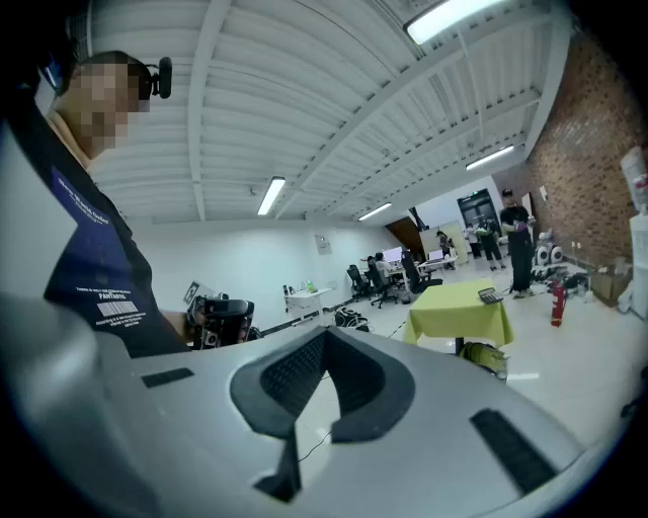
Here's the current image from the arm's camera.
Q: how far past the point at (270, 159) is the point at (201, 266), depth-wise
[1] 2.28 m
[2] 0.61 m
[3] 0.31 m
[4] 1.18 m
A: 2
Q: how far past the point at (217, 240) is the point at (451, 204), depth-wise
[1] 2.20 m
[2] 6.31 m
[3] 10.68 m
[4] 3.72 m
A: 4
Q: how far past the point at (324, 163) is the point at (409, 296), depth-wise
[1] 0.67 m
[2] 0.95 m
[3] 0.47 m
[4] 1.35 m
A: 2
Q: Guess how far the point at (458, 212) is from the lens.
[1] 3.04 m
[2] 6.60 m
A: 2
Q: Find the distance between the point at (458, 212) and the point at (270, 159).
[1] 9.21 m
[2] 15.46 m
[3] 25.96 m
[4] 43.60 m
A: 1
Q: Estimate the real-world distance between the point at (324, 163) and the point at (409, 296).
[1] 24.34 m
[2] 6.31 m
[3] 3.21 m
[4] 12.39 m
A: 3
